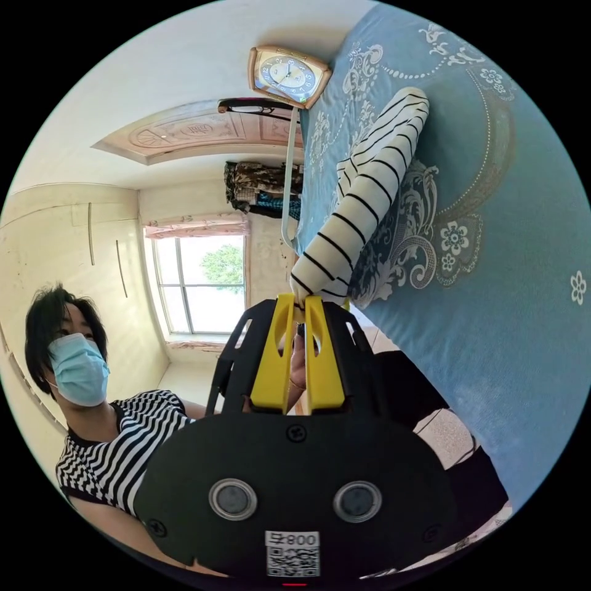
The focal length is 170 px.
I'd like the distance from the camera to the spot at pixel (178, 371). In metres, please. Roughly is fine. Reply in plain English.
The spot at pixel (178, 371) lies at roughly 3.48 metres from the camera.
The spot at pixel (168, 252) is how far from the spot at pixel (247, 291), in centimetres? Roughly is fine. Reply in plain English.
Measured in 3D, the distance from the spot at pixel (247, 291) to the spot at pixel (168, 252) is 194 centimetres.
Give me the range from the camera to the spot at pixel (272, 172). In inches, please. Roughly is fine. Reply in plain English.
Looking through the camera, the spot at pixel (272, 172) is about 69 inches away.
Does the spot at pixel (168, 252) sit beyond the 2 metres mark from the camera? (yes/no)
Yes.
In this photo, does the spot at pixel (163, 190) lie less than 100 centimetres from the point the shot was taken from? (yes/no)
No.
